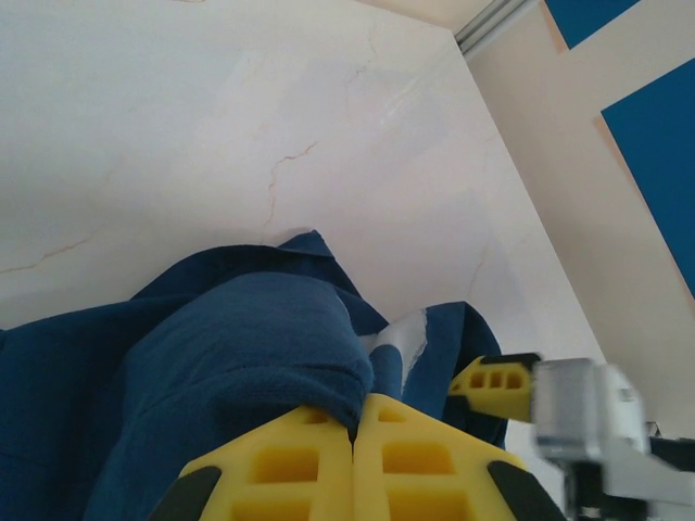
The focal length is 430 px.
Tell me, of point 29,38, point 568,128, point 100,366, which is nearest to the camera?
point 100,366

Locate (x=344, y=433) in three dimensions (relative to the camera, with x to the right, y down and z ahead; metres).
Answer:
(-0.001, 0.030, 0.074)

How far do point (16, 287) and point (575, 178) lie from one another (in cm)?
74.2

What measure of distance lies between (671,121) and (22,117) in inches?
29.56

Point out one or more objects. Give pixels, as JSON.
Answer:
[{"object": "pale strip", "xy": [396, 342]}]

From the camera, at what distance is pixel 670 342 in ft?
2.131

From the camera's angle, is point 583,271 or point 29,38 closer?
point 29,38

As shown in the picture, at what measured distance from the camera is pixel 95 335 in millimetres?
233

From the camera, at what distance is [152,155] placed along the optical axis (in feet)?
1.023

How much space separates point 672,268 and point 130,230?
719 millimetres

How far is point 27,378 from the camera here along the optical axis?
8.28 inches

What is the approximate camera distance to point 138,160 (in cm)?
30.4

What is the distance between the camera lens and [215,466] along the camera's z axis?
0.064 m

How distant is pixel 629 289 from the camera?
0.674m

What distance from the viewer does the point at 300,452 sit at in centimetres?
7.2

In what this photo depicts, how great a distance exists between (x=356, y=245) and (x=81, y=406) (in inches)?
10.03

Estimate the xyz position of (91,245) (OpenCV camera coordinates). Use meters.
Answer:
(-0.161, -0.009, 0.266)

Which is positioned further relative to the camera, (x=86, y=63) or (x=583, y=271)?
(x=583, y=271)
